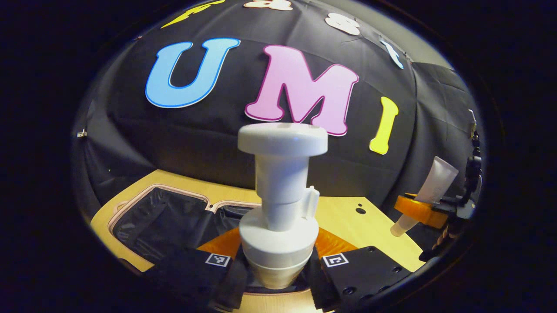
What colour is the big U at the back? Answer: The big U is light blue.
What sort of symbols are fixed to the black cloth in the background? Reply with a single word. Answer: Letters
Tell me how far into the scene point (174,115) sits, measured from the camera. I need it in cm. Answer: 34.7cm
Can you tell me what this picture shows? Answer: A gripper holds a white plastic device over a light wooden surface, with colourful cut-out letters on a black cloth behind it.
Of the wooden table at (348,221) and point (281,242), which has the smaller depth? Answer: Point (281,242)
